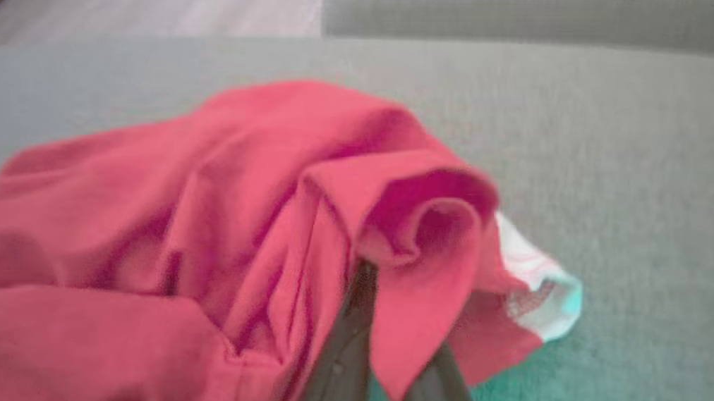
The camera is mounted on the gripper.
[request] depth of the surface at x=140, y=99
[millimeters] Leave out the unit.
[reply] 247
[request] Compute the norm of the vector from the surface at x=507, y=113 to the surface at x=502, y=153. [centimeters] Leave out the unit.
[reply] 2.9
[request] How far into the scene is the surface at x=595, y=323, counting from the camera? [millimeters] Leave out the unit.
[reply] 104
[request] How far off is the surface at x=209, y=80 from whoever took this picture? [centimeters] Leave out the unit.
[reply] 24.6
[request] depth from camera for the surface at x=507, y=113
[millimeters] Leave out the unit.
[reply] 173
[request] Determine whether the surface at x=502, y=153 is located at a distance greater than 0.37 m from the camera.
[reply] Nope.
